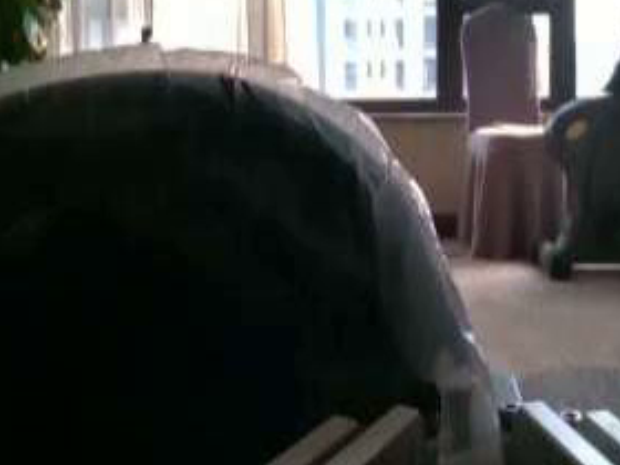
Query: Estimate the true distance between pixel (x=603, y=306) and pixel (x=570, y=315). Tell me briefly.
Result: Around 0.17 m.
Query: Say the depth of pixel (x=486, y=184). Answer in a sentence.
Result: It's roughly 3.03 m from the lens.
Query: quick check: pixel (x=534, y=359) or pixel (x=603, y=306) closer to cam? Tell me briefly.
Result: pixel (x=534, y=359)
